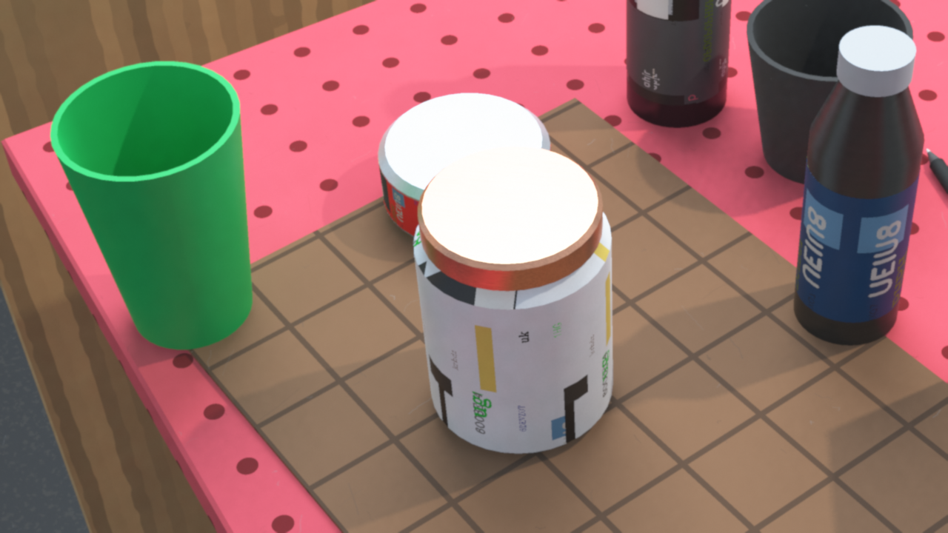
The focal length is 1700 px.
Query: Estimate the distance from the camera to the bottle @ (x=860, y=192). Roughly is fine. Spell it out.
Result: seven hundred two millimetres
Query: Guess how far the cup @ (x=170, y=215) is from the lens. Roughly is fine. Spell it out.
Result: seven hundred twenty-one millimetres
Query: What's the depth of the jar @ (x=515, y=298) in this frame? Roughly is fine. Spell it out.
Result: six hundred sixty-four millimetres
Query: What's the distance from my viewpoint to the spot at pixel (x=735, y=434)? Roughly is fine. Spell it out.
Result: seven hundred thirty-two millimetres
Query: distance camera the spot at pixel (x=711, y=89)
Roughly is fine. Spell it out.
Result: eight hundred seventy-six millimetres
